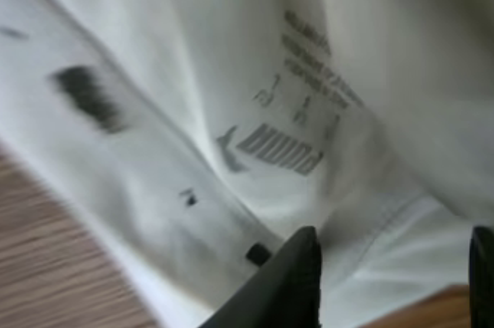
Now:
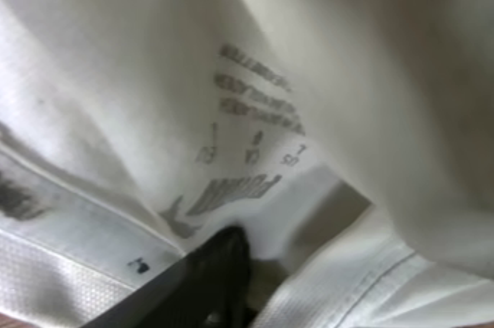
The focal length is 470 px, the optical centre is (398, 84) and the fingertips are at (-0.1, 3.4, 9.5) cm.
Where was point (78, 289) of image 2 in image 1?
[140, 210]
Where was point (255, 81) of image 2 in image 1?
[307, 45]
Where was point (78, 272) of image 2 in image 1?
[142, 192]
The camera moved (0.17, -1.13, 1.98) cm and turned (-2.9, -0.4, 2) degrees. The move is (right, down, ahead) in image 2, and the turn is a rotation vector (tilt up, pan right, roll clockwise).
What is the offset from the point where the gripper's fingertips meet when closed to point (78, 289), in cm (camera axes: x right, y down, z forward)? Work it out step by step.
In image 1: (140, 210)
Lens distortion: small
Corrected for the turn = (140, 210) rotated by (2.9, 0.4, -2) degrees = (152, 193)
Parallax in y = 193 − 289 = -96 px
Pixels from centre = 193 − 84 = 109 px
Depth = (focal length × move down − pixels from centre × move ahead) ÷ parallax = (470 × (-1.13) − 109 × 1.98) ÷ (-96) = (-531.1 − 215.82) ÷ (-96) = -746.92 ÷ (-96) = 7.8 cm
Right of the camera = (x − centre x) × depth ÷ focal length = (78 − 398) × 7.8 ÷ 470 = -5.3 cm
Down from the camera = (y − centre y) × depth ÷ focal length = (289 − 84) × 7.8 ÷ 470 = 3.4 cm
Offset = (right, down, depth) − fingertips = (-5.3, 3.4, 7.8) − (-0.1, 3.4, 9.5) = (-5.2, 0.0, -1.7) cm
Between the fingers? no
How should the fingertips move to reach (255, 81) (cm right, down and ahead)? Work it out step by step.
In image 1: (307, 45)
Lens distortion: small
Corrected for the turn = (307, 45) rotated by (2.9, 0.4, -2) degrees = (308, 24)
Parallax in y = 24 − 81 = -57 px
Pixels from centre = 24 − 84 = -60 px
Depth = (focal length × move down − pixels from centre × move ahead) ÷ parallax = (470 × (-1.13) − (-60) × 1.98) ÷ (-57) = (-531.1 − (-118.8)) ÷ (-57) = -412.3 ÷ (-57) = 7.2 cm
Right of the camera = (x − centre x) × depth ÷ focal length = (255 − 398) × 7.2 ÷ 470 = -2.2 cm
Down from the camera = (y − centre y) × depth ÷ focal length = (81 − 84) × 7.2 ÷ 470 = 0.0 cm
Offset = (right, down, depth) − fingertips = (-2.2, 0.0, 7.2) − (-0.1, 3.4, 9.5) = (-2.1, -3.4, -2.3) cm
Between the fingers? no
